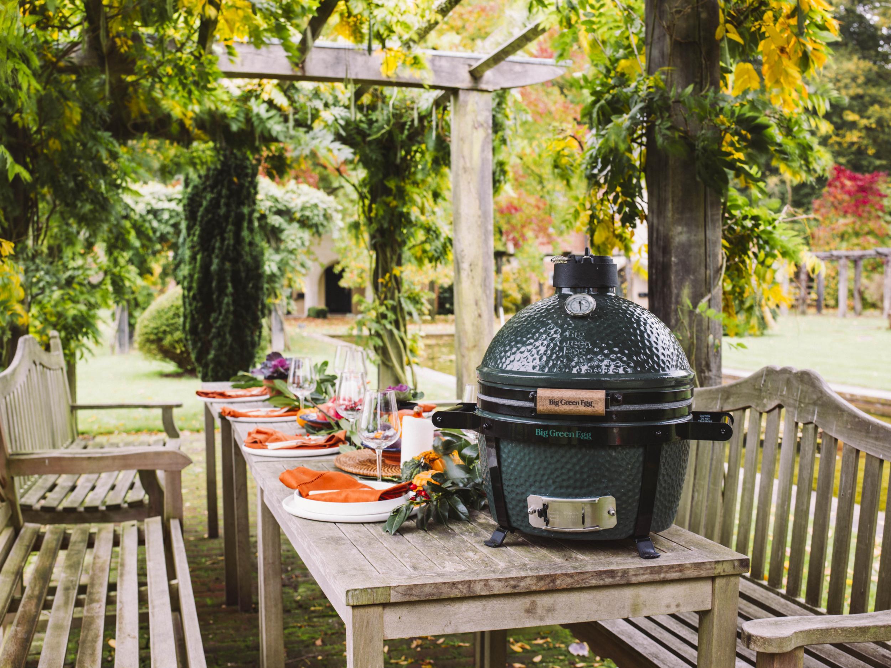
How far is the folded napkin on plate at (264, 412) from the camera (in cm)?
323.8
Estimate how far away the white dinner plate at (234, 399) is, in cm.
387.5
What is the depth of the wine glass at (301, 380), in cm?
316.2
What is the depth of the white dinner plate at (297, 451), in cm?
246.9
